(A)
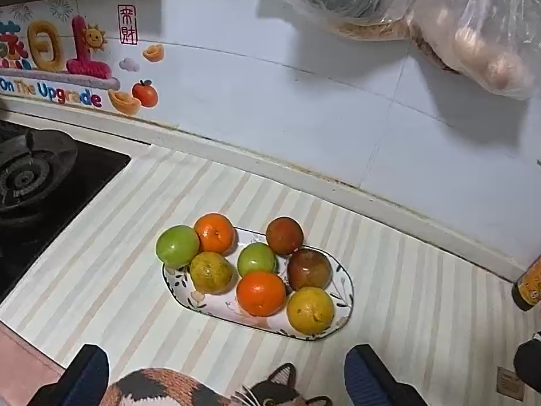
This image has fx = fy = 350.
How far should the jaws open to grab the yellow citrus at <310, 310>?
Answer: roughly 6.1 cm
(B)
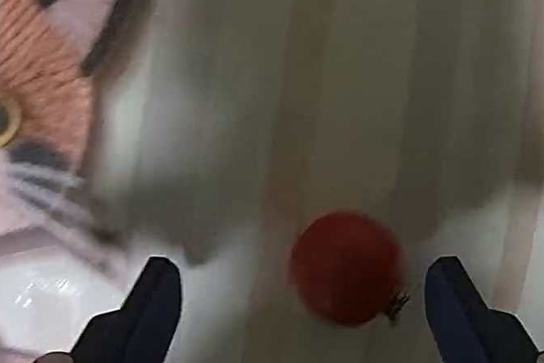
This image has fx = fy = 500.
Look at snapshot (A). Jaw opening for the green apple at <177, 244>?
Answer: roughly 6.1 cm
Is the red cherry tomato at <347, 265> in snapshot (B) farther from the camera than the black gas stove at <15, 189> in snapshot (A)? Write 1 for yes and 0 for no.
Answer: 0
